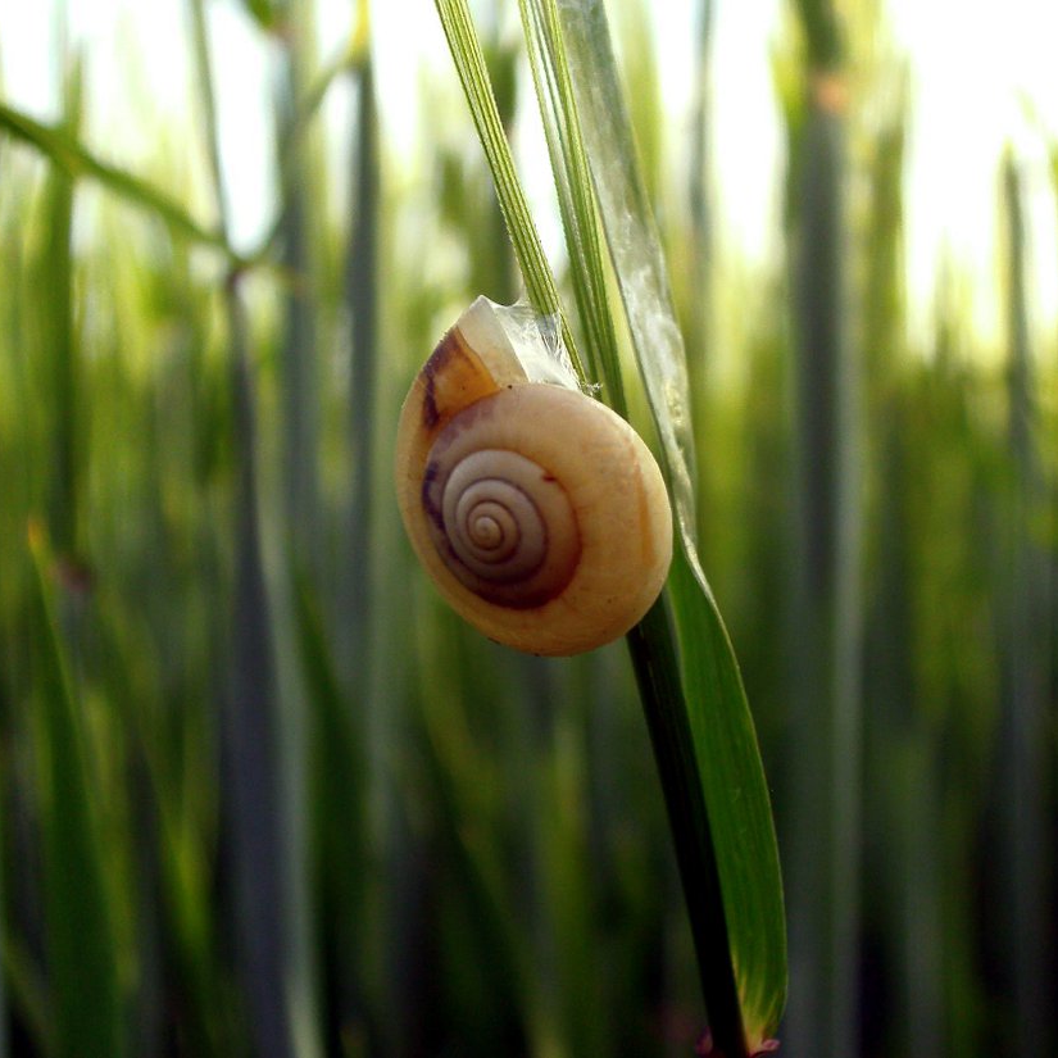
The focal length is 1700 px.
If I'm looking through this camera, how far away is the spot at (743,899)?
About 6.6 centimetres

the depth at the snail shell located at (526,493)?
About 7.3 centimetres

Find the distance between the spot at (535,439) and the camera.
About 7.2 centimetres

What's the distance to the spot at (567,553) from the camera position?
About 7.3 centimetres

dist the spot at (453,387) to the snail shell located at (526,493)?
About 0.6 centimetres

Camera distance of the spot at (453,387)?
About 7.6 centimetres

